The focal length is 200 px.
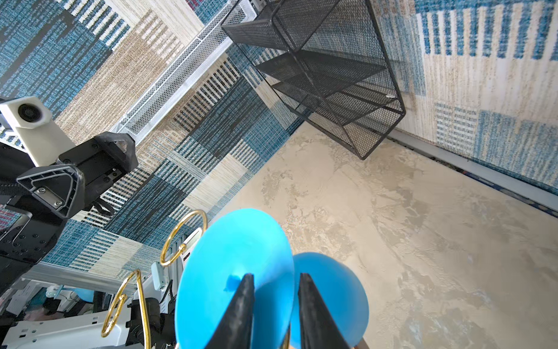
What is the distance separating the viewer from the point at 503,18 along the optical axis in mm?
217

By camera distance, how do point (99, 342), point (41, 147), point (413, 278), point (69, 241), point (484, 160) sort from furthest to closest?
point (69, 241) > point (99, 342) > point (484, 160) > point (413, 278) > point (41, 147)

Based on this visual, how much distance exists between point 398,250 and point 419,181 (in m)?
0.138

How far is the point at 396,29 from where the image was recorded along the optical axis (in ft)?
1.062

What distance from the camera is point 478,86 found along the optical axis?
0.290 metres

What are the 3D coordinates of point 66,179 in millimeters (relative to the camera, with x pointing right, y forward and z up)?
(-261, 246, -6)

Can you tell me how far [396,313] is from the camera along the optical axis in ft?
1.081

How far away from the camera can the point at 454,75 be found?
0.306 meters

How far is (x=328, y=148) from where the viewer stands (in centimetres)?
59.8

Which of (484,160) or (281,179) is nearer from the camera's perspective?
(484,160)

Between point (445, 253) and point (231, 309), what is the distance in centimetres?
39.4

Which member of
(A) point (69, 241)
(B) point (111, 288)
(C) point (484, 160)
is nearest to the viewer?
(C) point (484, 160)

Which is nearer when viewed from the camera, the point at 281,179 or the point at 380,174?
the point at 380,174

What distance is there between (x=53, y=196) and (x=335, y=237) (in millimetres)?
466

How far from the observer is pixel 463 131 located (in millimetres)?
363

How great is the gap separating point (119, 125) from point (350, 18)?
0.600m

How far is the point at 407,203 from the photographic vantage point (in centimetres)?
40.1

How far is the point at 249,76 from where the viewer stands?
65.5cm

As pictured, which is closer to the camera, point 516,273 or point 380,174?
point 516,273

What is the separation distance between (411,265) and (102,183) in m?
0.513

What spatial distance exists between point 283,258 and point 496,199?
418 mm

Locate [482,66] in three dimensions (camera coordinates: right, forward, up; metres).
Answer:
(0.268, 0.267, 0.134)

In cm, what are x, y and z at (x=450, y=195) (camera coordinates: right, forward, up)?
(30.8, 36.6, -3.4)
